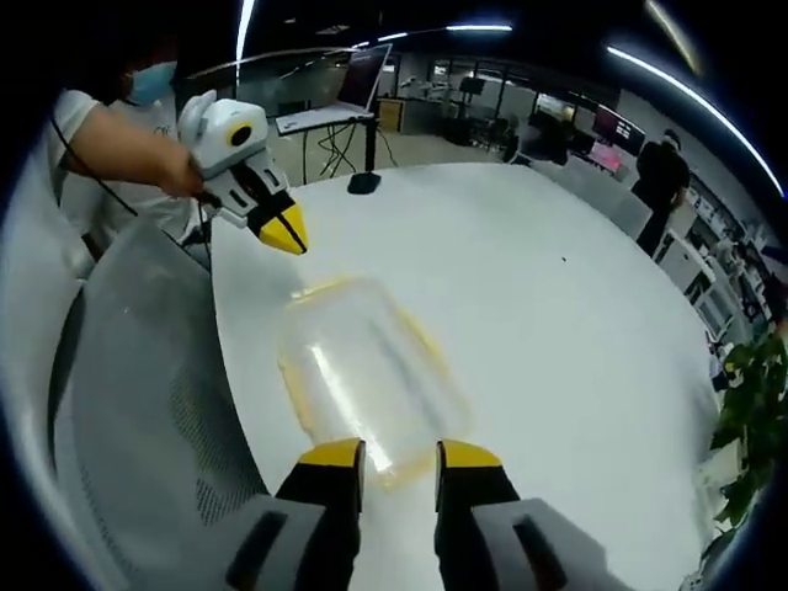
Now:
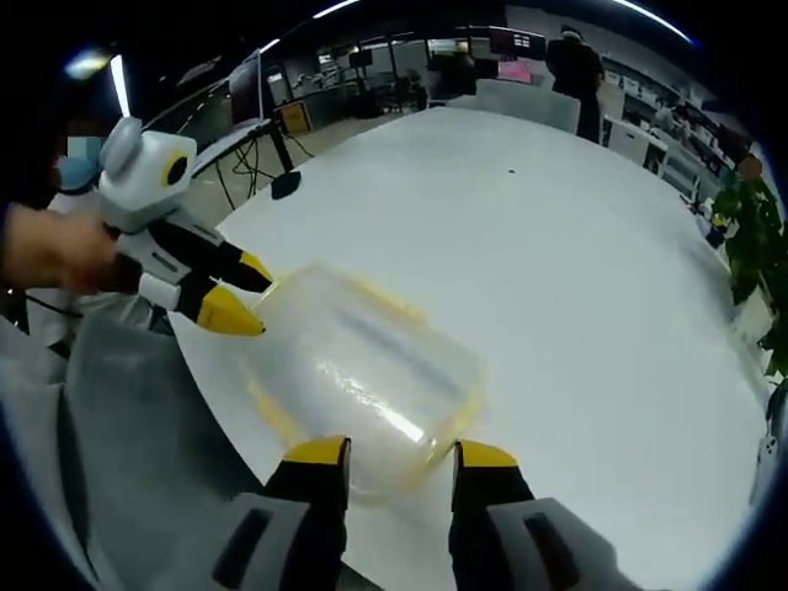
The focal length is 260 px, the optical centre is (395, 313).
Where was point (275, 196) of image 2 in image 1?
[350, 189]
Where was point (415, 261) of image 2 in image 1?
[450, 306]
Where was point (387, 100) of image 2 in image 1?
[479, 134]
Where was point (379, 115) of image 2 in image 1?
[467, 145]
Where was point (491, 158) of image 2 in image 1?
[551, 237]
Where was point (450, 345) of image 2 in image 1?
[450, 388]
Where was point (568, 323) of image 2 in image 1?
[552, 409]
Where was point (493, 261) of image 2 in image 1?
[513, 333]
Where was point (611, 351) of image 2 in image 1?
[577, 447]
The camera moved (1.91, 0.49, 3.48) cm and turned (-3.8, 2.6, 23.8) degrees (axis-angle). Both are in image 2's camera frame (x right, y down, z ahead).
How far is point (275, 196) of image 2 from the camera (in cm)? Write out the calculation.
Match in image 1: (350, 189)
Lens distortion: too large to triangulate
Depth by eye: about 46.3 cm
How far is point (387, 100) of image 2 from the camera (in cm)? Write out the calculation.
Match in image 1: (479, 134)
Lens distortion: too large to triangulate
Depth by eye: about 334.7 cm
